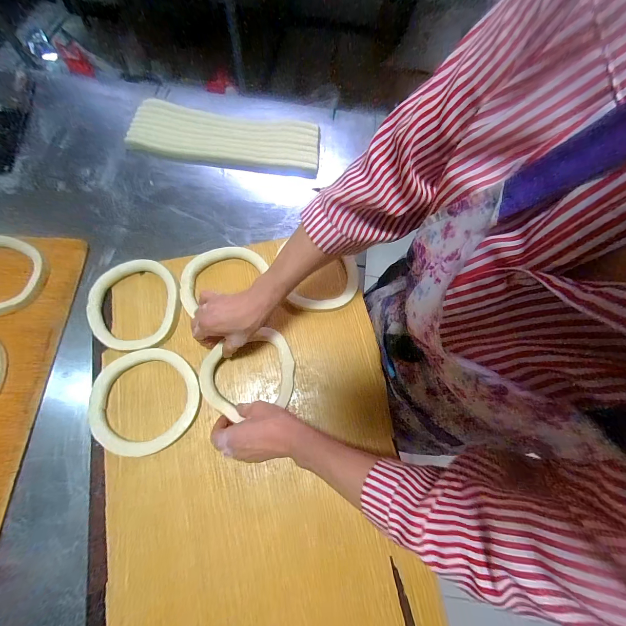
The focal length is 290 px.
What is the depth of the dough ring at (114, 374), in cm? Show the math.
Opposite edges: (88, 402), (200, 402)
Physical size ≈ 17.0 cm
Size in the image = 200 − 88 = 112 px
Depth = focal length × physical size ÷ size in the image = 290 × 17.0 ÷ 112 = 44.0 cm
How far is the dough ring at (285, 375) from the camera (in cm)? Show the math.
Opposite edges: (200, 392), (294, 361)
Physical size ≈ 15.5 cm
Size in the image = √((294 − 200)² + (392 − 361)²) = 99 px
Depth = focal length × physical size ÷ size in the image = 290 × 15.5 ÷ 99 = 45.4 cm
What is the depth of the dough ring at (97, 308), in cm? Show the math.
Opposite edges: (86, 305), (177, 305)
Physical size ≈ 15.3 cm
Size in the image = 177 − 86 = 91 px
Depth = focal length × physical size ÷ size in the image = 290 × 15.3 ÷ 91 = 48.8 cm
